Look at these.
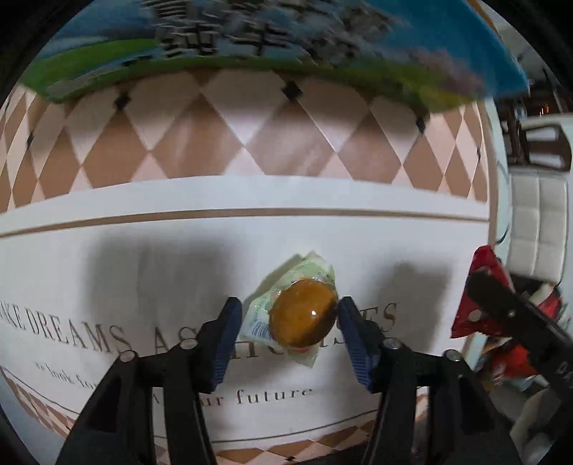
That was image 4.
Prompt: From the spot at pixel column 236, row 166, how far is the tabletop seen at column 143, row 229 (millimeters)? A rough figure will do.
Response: 61 mm.

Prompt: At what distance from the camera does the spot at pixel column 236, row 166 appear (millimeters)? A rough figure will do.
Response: 107 mm.

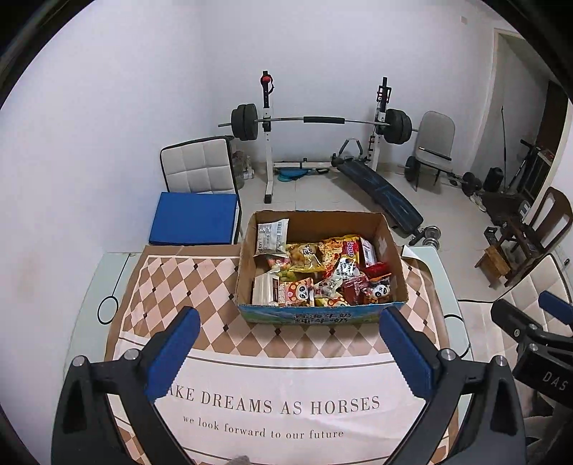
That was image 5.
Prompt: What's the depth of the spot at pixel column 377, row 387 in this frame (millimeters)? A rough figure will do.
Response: 348 mm.

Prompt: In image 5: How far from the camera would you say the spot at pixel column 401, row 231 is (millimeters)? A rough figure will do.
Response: 1605 mm.

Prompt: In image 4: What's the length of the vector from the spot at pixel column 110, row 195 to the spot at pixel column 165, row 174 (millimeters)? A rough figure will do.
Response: 37 mm.

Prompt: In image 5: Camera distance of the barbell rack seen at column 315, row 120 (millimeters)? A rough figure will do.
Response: 1547 mm.

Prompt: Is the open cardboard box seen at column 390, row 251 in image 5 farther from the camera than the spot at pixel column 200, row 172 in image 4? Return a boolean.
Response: True

